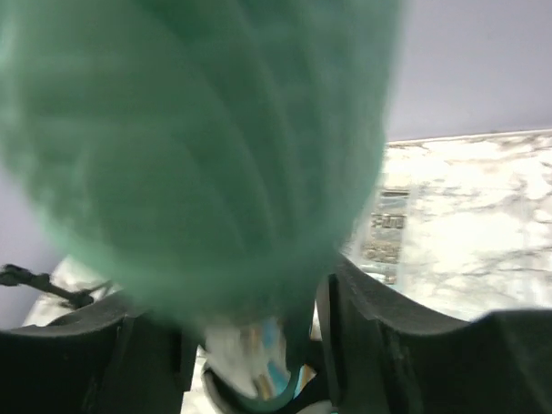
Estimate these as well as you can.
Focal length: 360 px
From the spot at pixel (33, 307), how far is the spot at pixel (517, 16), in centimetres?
approx 100 centimetres
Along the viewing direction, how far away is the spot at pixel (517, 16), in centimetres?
Approximately 42 centimetres.
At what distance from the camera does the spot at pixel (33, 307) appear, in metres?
Maybe 0.77 metres.
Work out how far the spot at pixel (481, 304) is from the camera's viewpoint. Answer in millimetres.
About 434 millimetres from the camera.
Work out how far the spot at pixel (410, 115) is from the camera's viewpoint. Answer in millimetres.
The depth is 580 millimetres.
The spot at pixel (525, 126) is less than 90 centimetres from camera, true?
Yes
